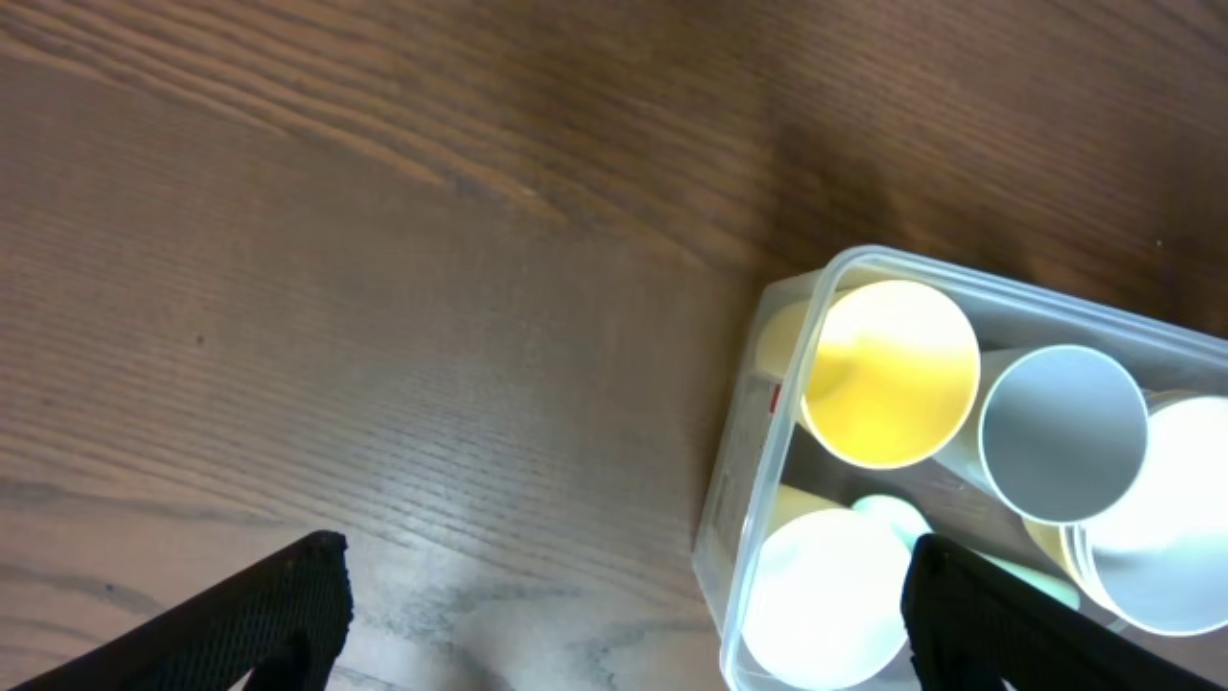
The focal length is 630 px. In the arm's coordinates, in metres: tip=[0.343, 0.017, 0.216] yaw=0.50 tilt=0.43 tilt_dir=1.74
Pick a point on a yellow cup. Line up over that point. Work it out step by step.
Yellow cup: pixel (889, 396)
Spot straight below the gripper: (551, 390)
Offset right in the picture ~ 0.153 m
Offset up in the picture ~ 0.002 m
Picture right, in the arm's axes = (cos(yaw), sin(yaw)) = (cos(0.50), sin(0.50)) = (0.878, 0.479)
Picture up, in the arm's axes = (-sin(yaw), cos(yaw)) = (-0.479, 0.878)
Move = offset right * picture right + offset up * picture up = 0.153 * (0.878, 0.479) + 0.002 * (-0.479, 0.878) = (0.133, 0.075) m
Target = tip + move = (0.343, 0.017) + (0.133, 0.075) = (0.476, 0.092) m
Length of the move = sqrt(0.133**2 + 0.075**2) = 0.153 m
Lined up to begin with (within 0.02 m)? 0.153 >= 0.02, so no
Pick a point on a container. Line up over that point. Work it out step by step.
Container: pixel (1025, 317)
Spot straight below the gripper: (551, 390)
Offset right in the picture ~ 0.194 m
Offset up in the picture ~ 0.039 m
Picture right, in the arm's axes = (cos(yaw), sin(yaw)) = (cos(0.50), sin(0.50)) = (0.878, 0.479)
Picture up, in the arm's axes = (-sin(yaw), cos(yaw)) = (-0.479, 0.878)
Move = offset right * picture right + offset up * picture up = 0.194 * (0.878, 0.479) + 0.039 * (-0.479, 0.878) = (0.152, 0.127) m
Target = tip + move = (0.343, 0.017) + (0.152, 0.127) = (0.495, 0.144) m
Length of the move = sqrt(0.152**2 + 0.127**2) = 0.198 m
Lined up to begin with (within 0.02 m)? 0.198 >= 0.02, so no
